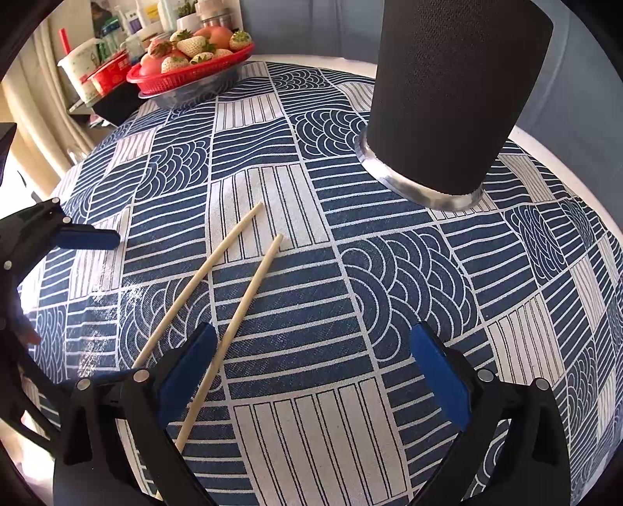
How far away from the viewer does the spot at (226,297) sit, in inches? About 4.9 in from the camera.
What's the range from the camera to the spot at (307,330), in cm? That's 11.6 cm.
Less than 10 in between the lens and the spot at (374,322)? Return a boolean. true
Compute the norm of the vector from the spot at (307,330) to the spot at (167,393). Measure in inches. Roughly 2.9 in in a straight line.
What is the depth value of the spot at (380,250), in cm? 13.5 cm, roughly.
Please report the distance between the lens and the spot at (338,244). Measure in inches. Close to 5.4 in.
